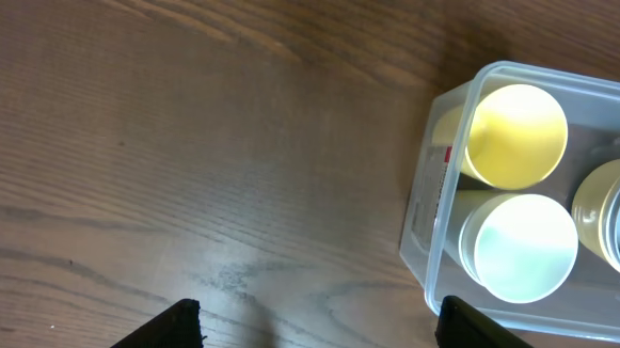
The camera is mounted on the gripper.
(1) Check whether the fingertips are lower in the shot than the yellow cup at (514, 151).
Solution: yes
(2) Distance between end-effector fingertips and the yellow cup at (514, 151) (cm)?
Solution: 26.4 centimetres
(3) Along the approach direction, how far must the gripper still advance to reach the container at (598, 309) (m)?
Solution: 0.211 metres
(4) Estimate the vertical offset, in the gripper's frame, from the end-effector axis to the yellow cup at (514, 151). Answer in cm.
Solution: 2.3 centimetres down
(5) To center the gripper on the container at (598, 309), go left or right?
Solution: right
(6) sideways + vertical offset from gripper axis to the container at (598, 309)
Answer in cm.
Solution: 31.3 centimetres right, 20.7 centimetres down
